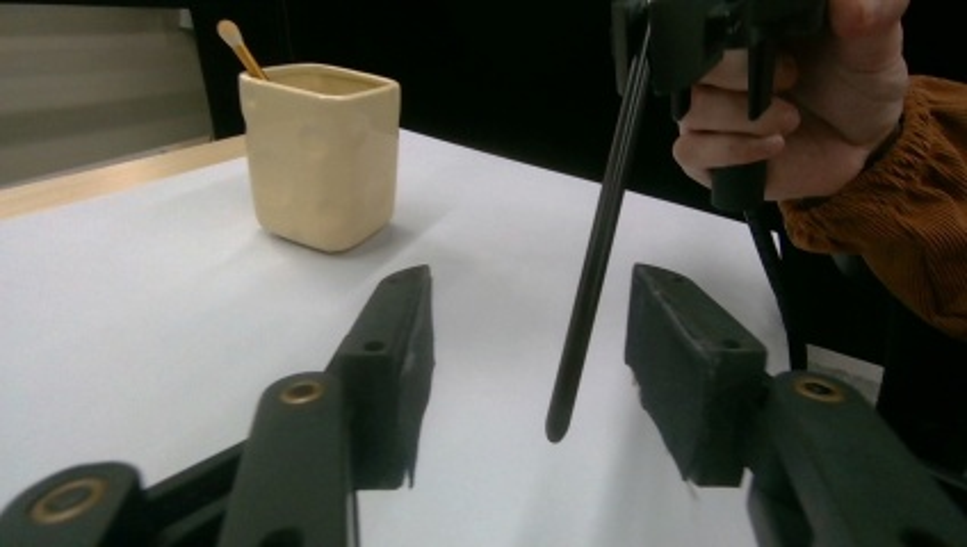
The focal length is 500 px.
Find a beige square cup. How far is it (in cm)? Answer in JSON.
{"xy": [322, 156], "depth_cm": 30.4}
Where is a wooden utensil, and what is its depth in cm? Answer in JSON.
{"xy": [240, 44], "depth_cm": 29.6}
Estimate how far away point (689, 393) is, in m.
0.076
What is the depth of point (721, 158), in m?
0.224
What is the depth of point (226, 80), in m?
1.166
